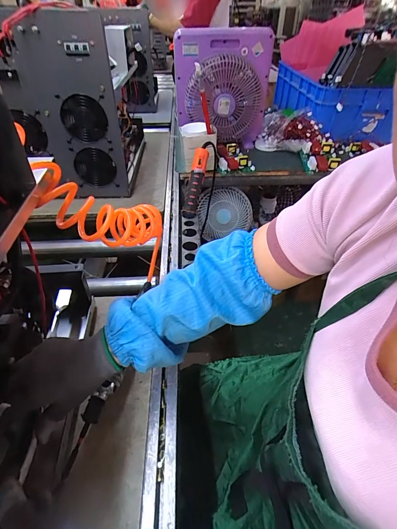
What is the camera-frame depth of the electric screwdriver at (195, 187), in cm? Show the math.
Edge pixels: (203, 147), (187, 218)
Physical size parallel to the image plane ≈ 21.2 cm
Apparent size = √((203 - 187)² + (218 - 147)²) = 73 px
Focal length ≈ 290 px
Depth = focal length · physical size / apparent size = 290 · 21.2 / 73 = 84.2 cm
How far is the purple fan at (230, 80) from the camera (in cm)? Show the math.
Edge pixels: (222, 28), (222, 142)
Physical size parallel to the image plane ≈ 38.9 cm
Apparent size = 142 - 28 = 114 px
Depth = focal length · physical size / apparent size = 290 · 38.9 / 114 = 99.0 cm
